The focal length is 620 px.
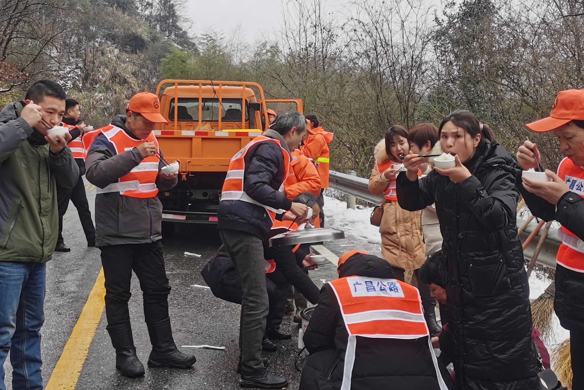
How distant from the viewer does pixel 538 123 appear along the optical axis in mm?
2555

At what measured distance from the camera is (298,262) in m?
5.09

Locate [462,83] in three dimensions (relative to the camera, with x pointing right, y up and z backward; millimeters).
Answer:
(3211, 2096, -11442)

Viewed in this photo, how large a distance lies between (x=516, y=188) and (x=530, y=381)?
0.94 m

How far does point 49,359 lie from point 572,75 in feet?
21.4

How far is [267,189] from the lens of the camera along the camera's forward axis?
13.6 ft

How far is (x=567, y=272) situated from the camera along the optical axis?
2501mm

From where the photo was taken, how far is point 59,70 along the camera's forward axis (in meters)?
30.0

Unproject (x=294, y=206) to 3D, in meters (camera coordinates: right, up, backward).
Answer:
(0.02, -0.08, -4.38)

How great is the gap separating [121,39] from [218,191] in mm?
68265

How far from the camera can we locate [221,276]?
474cm

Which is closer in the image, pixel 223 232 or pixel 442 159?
pixel 442 159

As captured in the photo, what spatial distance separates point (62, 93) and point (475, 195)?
7.92 ft

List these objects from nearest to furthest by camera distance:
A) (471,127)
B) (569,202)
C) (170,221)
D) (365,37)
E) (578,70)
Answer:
(569,202) → (471,127) → (578,70) → (170,221) → (365,37)

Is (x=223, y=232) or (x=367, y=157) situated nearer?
(x=223, y=232)

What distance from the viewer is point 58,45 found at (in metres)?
52.9

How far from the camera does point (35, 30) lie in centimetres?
2394

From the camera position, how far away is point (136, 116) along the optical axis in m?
4.47

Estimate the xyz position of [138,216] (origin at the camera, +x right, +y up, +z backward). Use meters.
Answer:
(-1.06, -0.15, -4.42)

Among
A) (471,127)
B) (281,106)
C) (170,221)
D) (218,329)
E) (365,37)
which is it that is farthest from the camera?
(281,106)

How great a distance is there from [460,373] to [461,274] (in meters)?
0.51

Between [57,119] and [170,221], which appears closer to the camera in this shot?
[57,119]

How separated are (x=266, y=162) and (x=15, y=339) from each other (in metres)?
1.84
